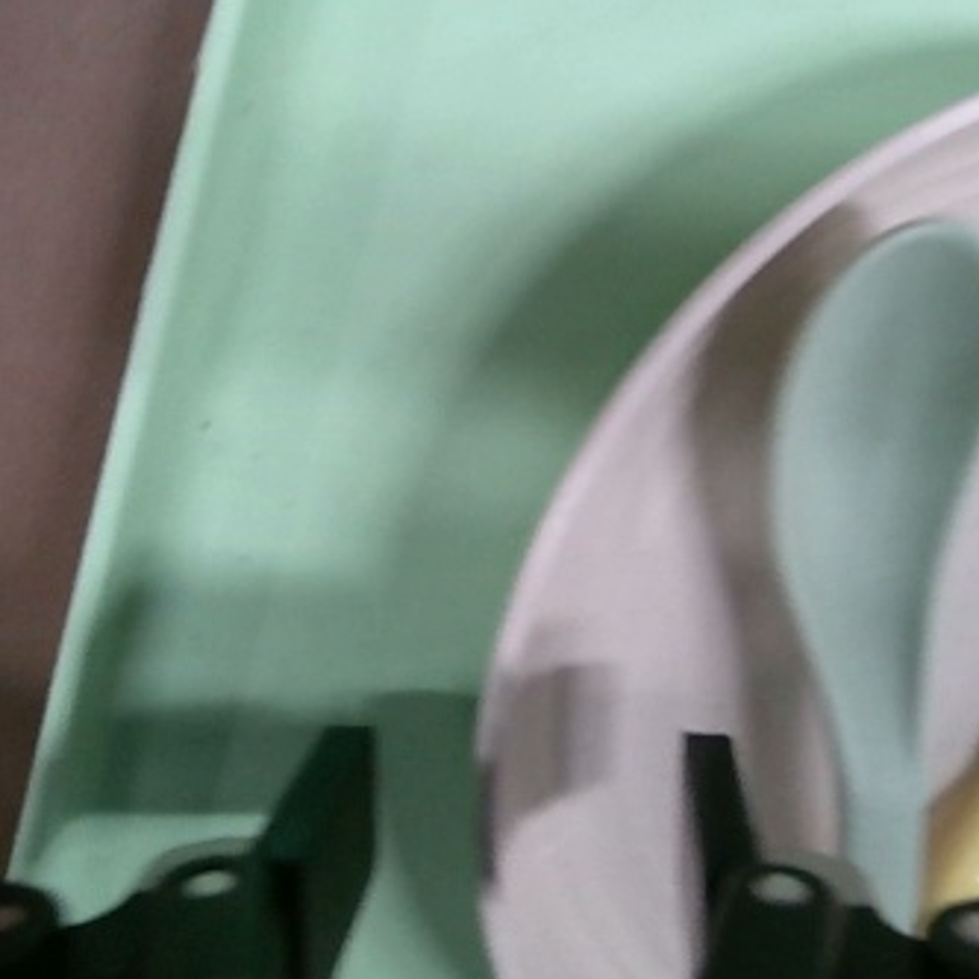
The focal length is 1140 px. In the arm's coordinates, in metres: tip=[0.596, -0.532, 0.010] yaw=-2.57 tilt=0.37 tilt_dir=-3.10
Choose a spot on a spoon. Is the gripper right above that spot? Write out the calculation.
Spoon: at (883, 483)
Where the gripper would land: (525, 837)
Gap right in the image ≈ 0.050 m
Gap up in the image ≈ 0.051 m
Image right, in the arm's axes = (cos(yaw), sin(yaw)) = (cos(-2.57), sin(-2.57)) = (-0.841, -0.541)
Image up, in the arm's axes = (-sin(yaw), cos(yaw)) = (0.541, -0.841)
Move = gap right × image right + gap up × image up = 0.050 × (-0.841, -0.541) + 0.051 × (0.541, -0.841) = (-0.014, -0.070) m
New position = tip + move = (0.596, -0.532) + (-0.014, -0.070) = (0.582, -0.602) m
Length of the move = √((-0.014)² + (-0.070)²) = 0.071 m
Lined up (within 0.02 m)? 0.071 ≥ 0.02, so no
